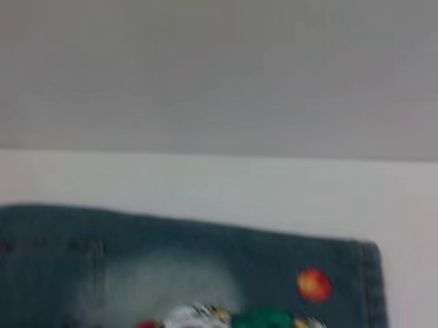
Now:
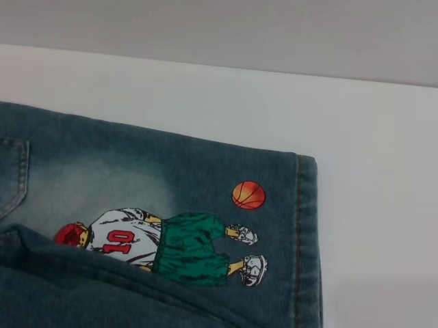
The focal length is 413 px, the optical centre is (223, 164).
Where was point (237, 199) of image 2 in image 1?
[304, 291]
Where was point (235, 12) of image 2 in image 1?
[284, 111]
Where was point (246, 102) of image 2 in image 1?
[299, 190]
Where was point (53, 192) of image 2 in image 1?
[126, 290]
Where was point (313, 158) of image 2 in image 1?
[375, 245]
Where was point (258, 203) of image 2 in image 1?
[325, 294]
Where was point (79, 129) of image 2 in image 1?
[146, 227]
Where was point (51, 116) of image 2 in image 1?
[121, 216]
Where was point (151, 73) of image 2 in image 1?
[207, 168]
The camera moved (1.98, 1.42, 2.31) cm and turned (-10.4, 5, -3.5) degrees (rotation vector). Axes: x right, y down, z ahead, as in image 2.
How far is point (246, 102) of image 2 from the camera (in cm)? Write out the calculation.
In image 1: (299, 190)
Lens distortion: small
With the camera's turn undone = (299, 190) rotated by (10.4, -5, 3.5) degrees = (263, 118)
Parallax in x = 263 - 246 = 17 px
Pixels from centre = 263 - 223 = 40 px
Depth = (focal length * move right - pixels from centre * move ahead) / parallax = (413 * 1.98 - 40 * 2.31) / 17 = (817.74 - 92.4) / 17 = 725.34 / 17 = 42.7 cm
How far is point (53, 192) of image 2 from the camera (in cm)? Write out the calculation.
In image 1: (126, 290)
Lens distortion: small
With the camera's turn undone = (126, 290) rotated by (10.4, -5, 3.5) degrees = (86, 207)
Parallax in x = 86 - 53 = 33 px
Pixels from centre = 86 - 223 = -137 px
Depth = (focal length * move right - pixels from centre * move ahead) / parallax = (413 * 1.98 - (-137) * 2.31) / 33 = (817.74 - (-316.47)) / 33 = 1134.21 / 33 = 34.4 cm
